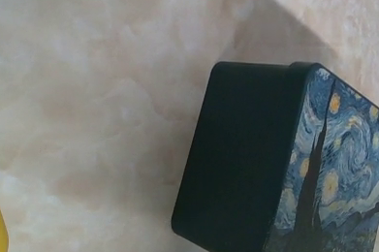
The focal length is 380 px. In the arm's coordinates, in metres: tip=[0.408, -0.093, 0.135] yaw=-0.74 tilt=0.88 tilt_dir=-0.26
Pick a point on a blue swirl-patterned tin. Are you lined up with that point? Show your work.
Blue swirl-patterned tin: pixel (276, 174)
Spot straight below the gripper: (7, 146)
Gap right in the image: about 0.113 m
Gap up in the image: about -0.023 m
Image right, in the arm's axes = (cos(yaw), sin(yaw)) = (cos(-0.74), sin(-0.74)) = (0.738, -0.674)
Image up, in the arm's axes = (-sin(yaw), cos(yaw)) = (0.674, 0.738)
Move = gap right * image right + gap up * image up = 0.113 * (0.738, -0.674) + (-0.023) * (0.674, 0.738) = (0.068, -0.093) m
Goal = tip + move = (0.408, -0.093) + (0.068, -0.093) = (0.476, -0.186) m
Distance to move = sqrt(0.068^2 + (-0.093)^2) = 0.115 m
Lined up (within 0.02 m)? 0.115 >= 0.02, so no
